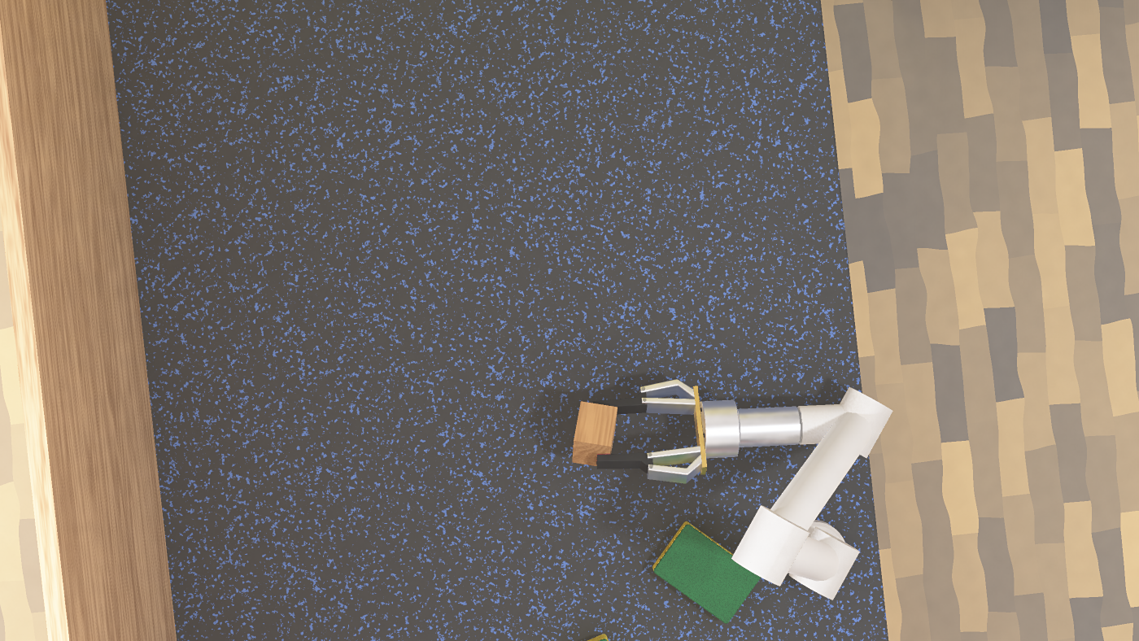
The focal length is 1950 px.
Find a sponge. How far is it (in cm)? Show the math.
Location: (705, 573)
Edges: (668, 545), (744, 599)
Apparent span = sqrt((744 - 668)^2 + (599 - 545)^2) = 93 px
True span ≈ 11.2 cm
Depth = focal length * true span / apparent span = 1950 * 11.2 / 93 = 234.8 cm
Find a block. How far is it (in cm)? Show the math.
Location: (594, 432)
Edges: (589, 465), (599, 404)
Apparent span = sqrt((599 - 589)^2 + (465 - 404)^2) = 62 px
True span ≈ 7.3 cm
Depth = focal length * true span / apparent span = 1950 * 7.3 / 62 = 229.6 cm
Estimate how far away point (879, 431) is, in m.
2.290
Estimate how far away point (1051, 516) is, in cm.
299.4
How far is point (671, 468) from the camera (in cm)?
225.4
